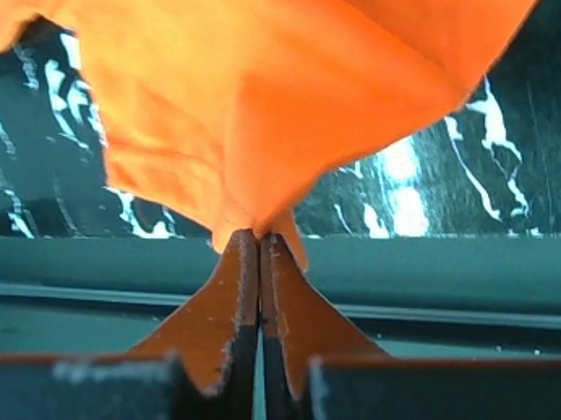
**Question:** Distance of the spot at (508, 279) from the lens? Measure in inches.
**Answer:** ~8.9 in

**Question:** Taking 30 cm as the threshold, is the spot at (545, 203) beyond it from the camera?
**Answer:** nope

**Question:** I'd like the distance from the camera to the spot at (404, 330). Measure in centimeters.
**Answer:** ~24.6 cm

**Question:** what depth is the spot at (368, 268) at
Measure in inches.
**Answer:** ~9.7 in

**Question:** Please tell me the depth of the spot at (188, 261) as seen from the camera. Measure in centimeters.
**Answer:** ~28.6 cm

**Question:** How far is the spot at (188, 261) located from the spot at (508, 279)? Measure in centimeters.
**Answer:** ~13.5 cm

